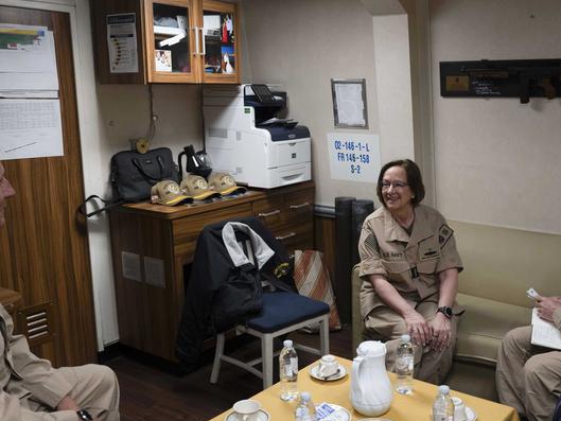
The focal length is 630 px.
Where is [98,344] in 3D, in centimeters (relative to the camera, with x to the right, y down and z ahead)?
(-111, 82, 393)

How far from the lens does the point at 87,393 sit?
2348mm

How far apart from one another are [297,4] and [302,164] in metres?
1.07

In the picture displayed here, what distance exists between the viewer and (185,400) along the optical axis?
3.39m

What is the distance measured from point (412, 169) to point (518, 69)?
0.96m

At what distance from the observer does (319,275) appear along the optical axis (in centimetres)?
432

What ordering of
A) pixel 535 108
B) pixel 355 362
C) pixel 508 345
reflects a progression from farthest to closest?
pixel 535 108 → pixel 508 345 → pixel 355 362

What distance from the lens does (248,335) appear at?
4.15 m

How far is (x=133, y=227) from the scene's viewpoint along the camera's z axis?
12.4 ft

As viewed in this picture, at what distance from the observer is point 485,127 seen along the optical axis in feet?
12.2

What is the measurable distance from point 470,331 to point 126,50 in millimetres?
2380

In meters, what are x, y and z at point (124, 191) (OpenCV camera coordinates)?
(-0.91, -0.11, 3.82)

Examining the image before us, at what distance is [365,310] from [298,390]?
98 centimetres

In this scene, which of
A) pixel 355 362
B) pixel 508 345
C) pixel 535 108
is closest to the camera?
pixel 355 362

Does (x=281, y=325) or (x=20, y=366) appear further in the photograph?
(x=281, y=325)

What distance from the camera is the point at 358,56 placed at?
411 cm

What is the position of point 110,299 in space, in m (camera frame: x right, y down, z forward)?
(-1.04, 0.55, 3.98)

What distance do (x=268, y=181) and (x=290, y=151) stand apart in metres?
0.27

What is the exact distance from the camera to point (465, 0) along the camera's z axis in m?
3.66

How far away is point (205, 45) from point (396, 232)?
1694 millimetres

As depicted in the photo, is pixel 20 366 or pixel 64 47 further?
pixel 64 47

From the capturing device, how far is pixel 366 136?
4.16 m

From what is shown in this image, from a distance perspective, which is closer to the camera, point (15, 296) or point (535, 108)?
point (15, 296)
